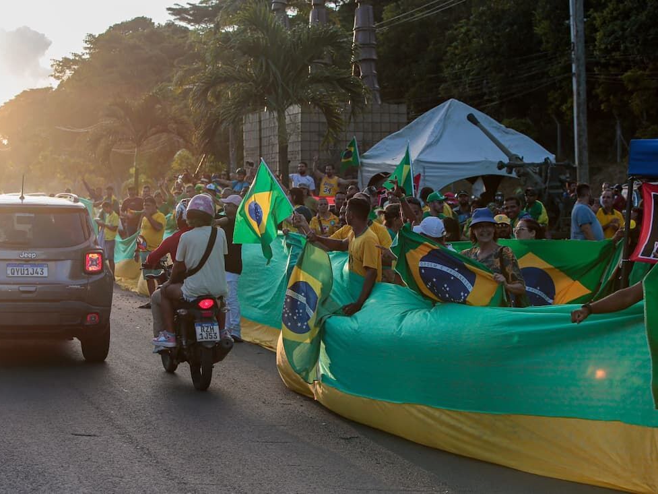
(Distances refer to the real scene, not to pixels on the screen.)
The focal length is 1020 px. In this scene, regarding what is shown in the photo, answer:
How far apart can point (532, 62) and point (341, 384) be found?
147 ft

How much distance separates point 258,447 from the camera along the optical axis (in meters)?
7.08

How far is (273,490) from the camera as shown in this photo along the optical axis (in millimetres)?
5975

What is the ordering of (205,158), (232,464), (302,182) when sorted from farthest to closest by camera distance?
(205,158), (302,182), (232,464)

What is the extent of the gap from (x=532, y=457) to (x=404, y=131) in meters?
21.6

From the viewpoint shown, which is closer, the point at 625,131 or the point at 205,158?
the point at 205,158

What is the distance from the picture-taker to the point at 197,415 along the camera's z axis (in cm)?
815

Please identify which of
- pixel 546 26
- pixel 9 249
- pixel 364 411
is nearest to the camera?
pixel 364 411

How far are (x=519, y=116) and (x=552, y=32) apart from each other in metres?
7.43

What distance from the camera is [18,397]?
8734 mm

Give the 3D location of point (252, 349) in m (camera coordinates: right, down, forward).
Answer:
(-0.93, 1.23, 12.35)

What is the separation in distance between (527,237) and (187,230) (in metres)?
3.92

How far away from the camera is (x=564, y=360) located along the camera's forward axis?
6247mm

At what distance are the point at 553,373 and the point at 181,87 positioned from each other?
37.1m

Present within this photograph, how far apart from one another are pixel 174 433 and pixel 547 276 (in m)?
5.05

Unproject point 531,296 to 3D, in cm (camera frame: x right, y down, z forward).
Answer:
(215, 52, 1091)

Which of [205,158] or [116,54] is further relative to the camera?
[116,54]

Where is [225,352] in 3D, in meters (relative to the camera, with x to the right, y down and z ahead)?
(-0.94, 0.96, 9.35)

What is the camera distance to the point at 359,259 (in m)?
8.88

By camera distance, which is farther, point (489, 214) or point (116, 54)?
point (116, 54)

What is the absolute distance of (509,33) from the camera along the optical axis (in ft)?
165

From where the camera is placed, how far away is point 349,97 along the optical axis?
989 inches

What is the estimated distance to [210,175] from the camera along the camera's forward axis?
83.4ft
